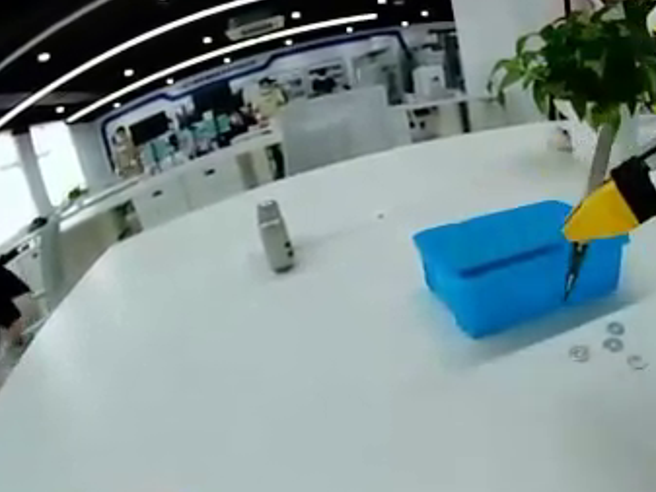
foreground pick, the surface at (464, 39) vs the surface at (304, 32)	the surface at (464, 39)
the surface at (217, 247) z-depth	71cm
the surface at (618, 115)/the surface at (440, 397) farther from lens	the surface at (618, 115)
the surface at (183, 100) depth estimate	533cm
